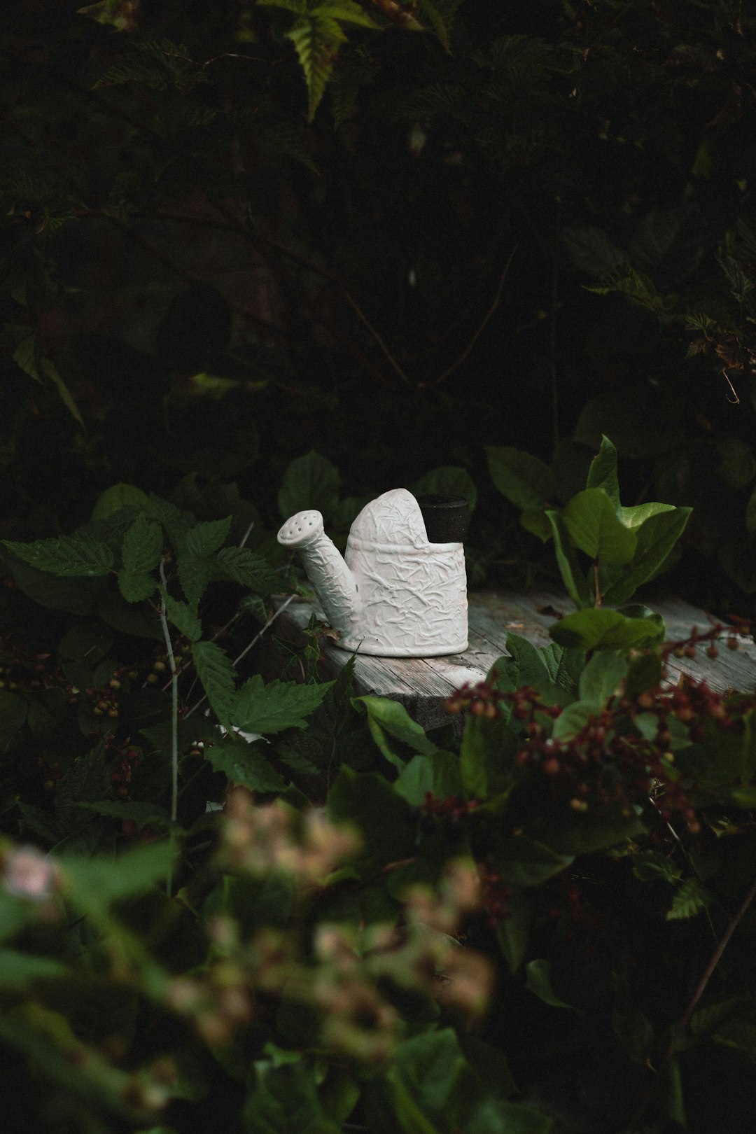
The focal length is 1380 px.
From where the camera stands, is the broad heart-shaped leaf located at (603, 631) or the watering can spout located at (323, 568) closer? The broad heart-shaped leaf
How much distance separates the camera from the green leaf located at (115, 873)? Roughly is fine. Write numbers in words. Seventy-three centimetres
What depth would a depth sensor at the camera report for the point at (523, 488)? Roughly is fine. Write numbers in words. One hundred forty-eight centimetres
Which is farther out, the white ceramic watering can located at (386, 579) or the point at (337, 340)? The point at (337, 340)
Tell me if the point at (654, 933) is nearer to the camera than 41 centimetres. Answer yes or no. No
